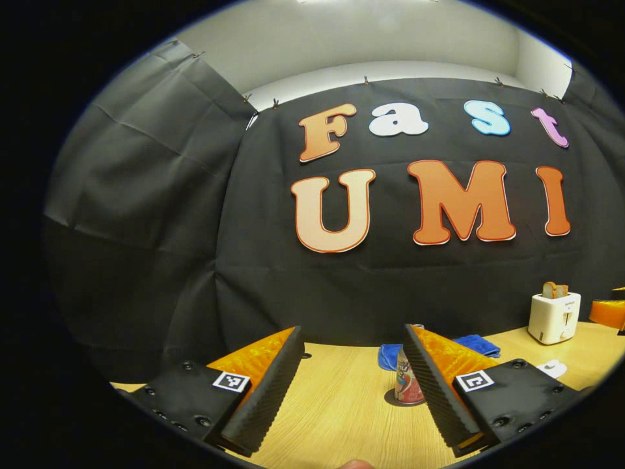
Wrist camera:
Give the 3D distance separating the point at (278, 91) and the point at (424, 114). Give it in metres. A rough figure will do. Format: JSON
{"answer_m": 1.07}
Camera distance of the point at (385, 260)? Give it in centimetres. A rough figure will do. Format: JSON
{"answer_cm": 64}
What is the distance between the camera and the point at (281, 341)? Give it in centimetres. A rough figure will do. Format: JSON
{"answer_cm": 13}
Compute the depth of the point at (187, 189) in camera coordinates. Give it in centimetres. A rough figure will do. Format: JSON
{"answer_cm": 83}
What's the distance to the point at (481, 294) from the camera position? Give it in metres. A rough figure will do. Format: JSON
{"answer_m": 0.51}
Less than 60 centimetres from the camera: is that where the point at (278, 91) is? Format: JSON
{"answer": false}
